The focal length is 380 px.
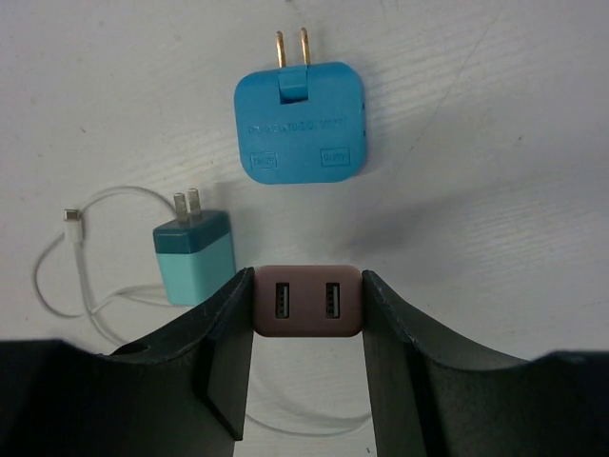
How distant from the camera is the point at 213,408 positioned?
0.082 metres

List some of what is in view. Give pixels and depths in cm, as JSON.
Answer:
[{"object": "blue adapter", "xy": [300, 120], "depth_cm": 18.1}, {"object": "teal charger", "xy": [196, 252], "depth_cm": 19.3}, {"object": "brown plug", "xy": [307, 303], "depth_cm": 13.1}]

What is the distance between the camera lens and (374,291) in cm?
11.8

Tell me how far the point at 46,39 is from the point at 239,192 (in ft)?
0.500

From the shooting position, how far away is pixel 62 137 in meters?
0.242

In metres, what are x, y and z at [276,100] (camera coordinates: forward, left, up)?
(0.181, 0.017, 0.065)

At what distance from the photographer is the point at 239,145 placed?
192 millimetres

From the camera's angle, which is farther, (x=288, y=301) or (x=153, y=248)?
(x=153, y=248)

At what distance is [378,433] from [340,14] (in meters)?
0.178

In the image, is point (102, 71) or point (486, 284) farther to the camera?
point (102, 71)

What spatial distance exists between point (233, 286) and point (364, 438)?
17.9cm

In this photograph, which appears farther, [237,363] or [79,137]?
[79,137]

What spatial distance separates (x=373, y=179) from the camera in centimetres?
19.6

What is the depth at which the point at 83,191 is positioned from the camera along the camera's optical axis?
25.0cm

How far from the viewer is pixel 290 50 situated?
0.619 ft

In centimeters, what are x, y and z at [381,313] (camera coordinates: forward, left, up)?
(10.1, -1.9, -2.1)

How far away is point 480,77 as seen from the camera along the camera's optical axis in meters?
0.170

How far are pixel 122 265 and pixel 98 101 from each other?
0.108m
